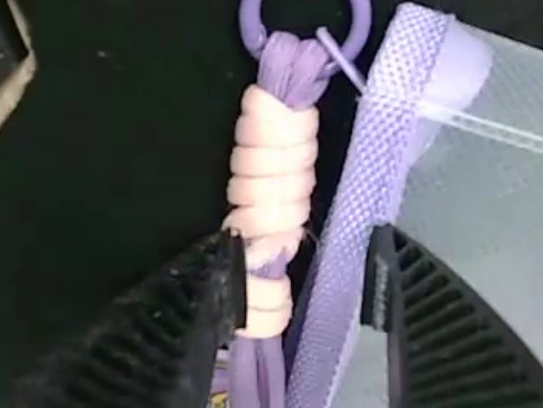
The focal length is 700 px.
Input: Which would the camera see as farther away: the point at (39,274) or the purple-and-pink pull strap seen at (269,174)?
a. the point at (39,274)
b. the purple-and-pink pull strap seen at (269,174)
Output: a.
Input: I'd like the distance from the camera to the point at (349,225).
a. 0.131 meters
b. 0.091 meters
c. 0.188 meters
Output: a.
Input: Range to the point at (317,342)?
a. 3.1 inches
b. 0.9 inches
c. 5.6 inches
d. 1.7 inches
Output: c.
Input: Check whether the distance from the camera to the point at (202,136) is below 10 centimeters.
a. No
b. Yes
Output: a.
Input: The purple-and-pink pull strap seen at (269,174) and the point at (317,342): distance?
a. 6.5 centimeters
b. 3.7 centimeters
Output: b.
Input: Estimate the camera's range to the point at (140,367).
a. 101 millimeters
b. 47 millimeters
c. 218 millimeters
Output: a.
